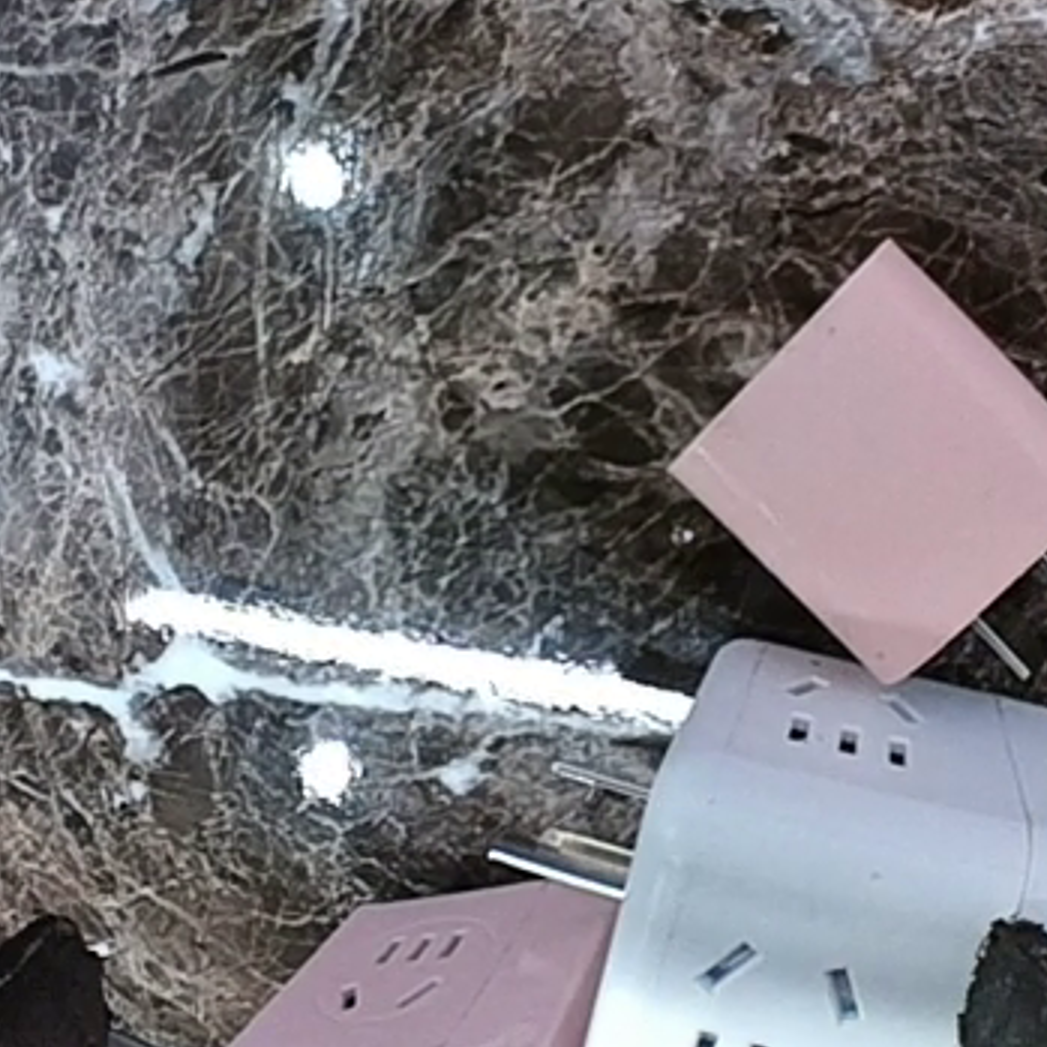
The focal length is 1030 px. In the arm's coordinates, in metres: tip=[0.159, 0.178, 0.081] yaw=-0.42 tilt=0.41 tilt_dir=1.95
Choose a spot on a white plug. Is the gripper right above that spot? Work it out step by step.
White plug: pixel (841, 832)
Going straight down, the gripper lands at: (677, 721)
Gap right in the picture ≈ 0.027 m
Gap up in the picture ≈ 0.010 m (as if seen from straight overhead; perspective puts the point's pixel below the landing spot)
Picture right, in the arm's axes = (cos(yaw), sin(yaw)) = (cos(-0.42), sin(-0.42)) = (0.913, -0.408)
Picture up, in the arm's axes = (-sin(yaw), cos(yaw)) = (0.408, 0.913)
Move = gap right × picture right + gap up × picture up = 0.027 × (0.913, -0.408) + 0.010 × (0.408, 0.913) = (0.029, -0.002) m
Goal = tip + move = (0.159, 0.178) + (0.029, -0.002) = (0.188, 0.176) m
Distance to move = √(0.029² + (-0.002)²) = 0.029 m
Lined up (within 0.02 m)? 0.029 ≥ 0.02, so no
